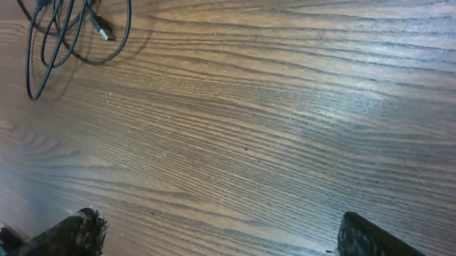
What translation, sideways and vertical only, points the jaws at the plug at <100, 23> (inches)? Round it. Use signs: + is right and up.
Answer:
(-5, +2)
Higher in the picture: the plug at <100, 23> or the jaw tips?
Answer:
the plug at <100, 23>
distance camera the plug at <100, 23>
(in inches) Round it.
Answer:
12
